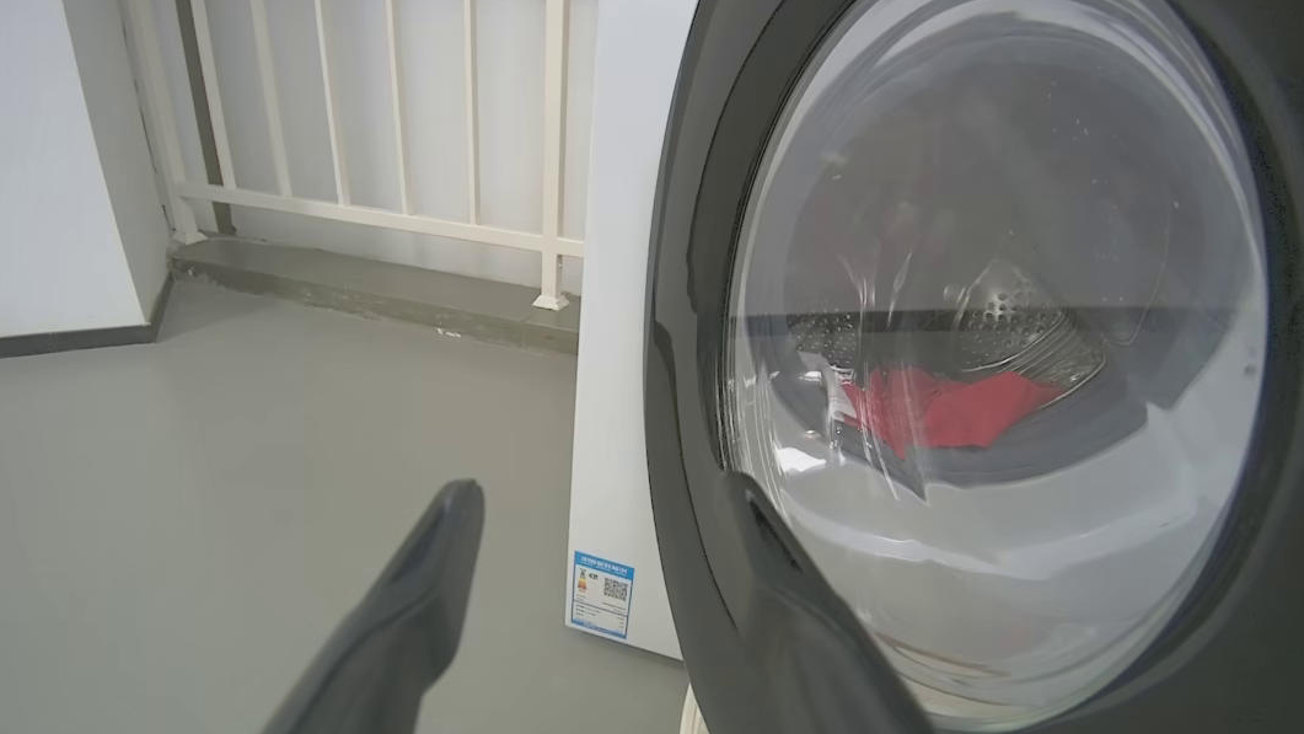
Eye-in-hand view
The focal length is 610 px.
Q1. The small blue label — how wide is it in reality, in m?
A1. It's about 0.063 m across.

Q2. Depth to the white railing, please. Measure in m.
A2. Roughly 1.129 m.

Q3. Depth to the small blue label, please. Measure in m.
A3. Depth: 0.606 m.

